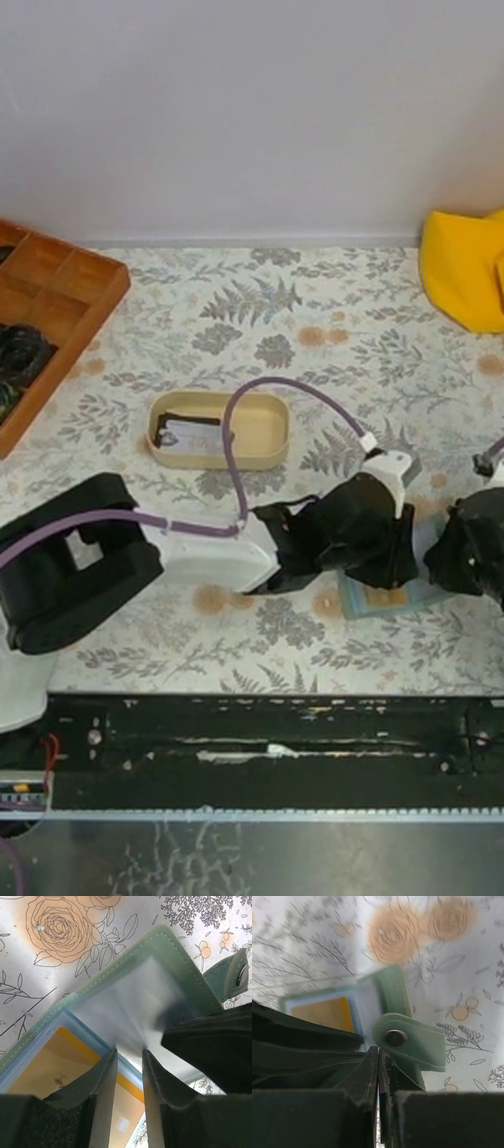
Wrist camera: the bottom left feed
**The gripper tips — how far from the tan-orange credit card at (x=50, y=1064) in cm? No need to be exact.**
5 cm

